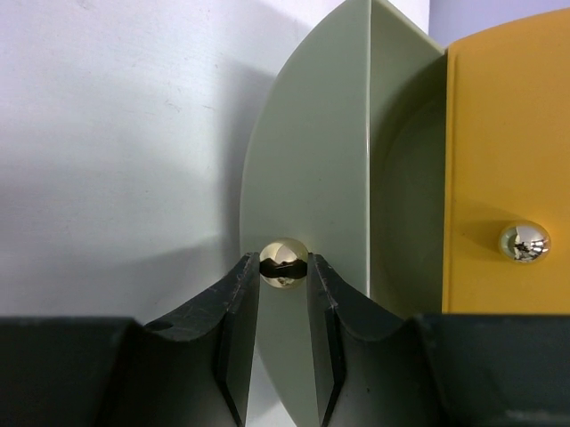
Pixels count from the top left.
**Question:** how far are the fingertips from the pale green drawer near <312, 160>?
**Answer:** 4.4 cm.

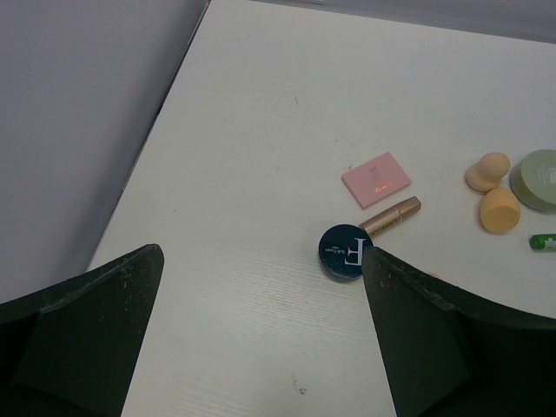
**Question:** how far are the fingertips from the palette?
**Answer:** 32.0 cm.

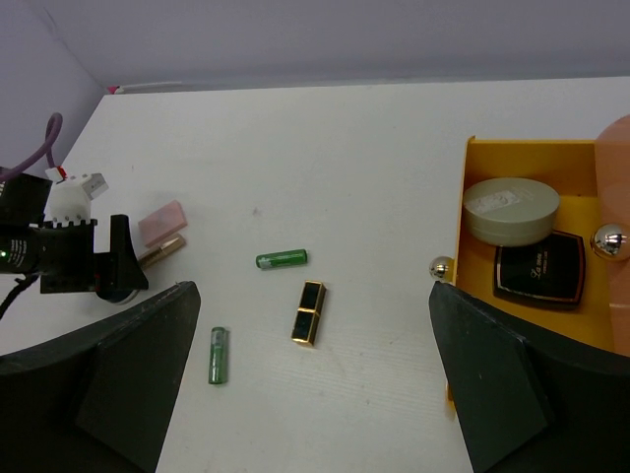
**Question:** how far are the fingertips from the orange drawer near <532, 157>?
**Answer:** 27.1 cm.

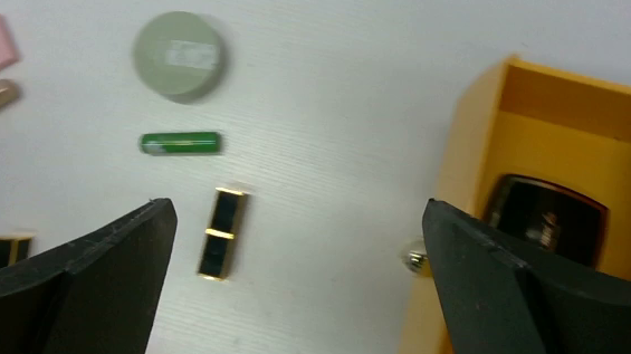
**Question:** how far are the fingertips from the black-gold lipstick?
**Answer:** 33.9 cm.

